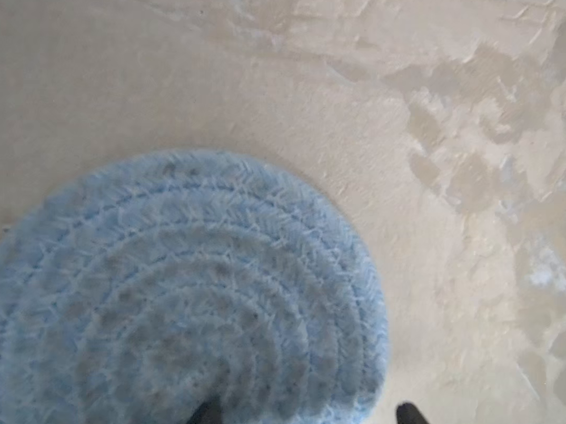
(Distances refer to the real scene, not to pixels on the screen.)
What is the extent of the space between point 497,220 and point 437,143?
0.034 m

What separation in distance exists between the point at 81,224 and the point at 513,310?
136 mm

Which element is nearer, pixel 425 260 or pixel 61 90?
pixel 61 90

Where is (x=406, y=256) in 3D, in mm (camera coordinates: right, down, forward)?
(40, 14, 110)

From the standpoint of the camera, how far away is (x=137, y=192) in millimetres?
90

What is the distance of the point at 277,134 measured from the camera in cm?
10.1

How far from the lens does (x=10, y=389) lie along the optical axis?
0.087 meters

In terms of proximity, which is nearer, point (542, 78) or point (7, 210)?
point (7, 210)

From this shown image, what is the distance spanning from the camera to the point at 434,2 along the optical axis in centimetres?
10.7

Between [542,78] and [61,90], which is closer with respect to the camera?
[61,90]

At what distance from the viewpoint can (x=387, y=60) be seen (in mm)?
105

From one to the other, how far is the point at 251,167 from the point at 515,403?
0.123 m

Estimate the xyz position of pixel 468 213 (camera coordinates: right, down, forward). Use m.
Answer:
(0.062, 0.001, 0.113)

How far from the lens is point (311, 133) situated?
4.04 inches

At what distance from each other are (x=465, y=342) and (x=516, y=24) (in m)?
0.100

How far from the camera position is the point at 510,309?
118 millimetres

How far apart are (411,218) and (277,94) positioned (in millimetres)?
54

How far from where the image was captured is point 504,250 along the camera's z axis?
0.116 meters

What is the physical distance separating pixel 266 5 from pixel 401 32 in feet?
0.134

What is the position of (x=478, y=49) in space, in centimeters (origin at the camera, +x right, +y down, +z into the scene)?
(6.3, -4.9, 11.0)

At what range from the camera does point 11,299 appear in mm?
86
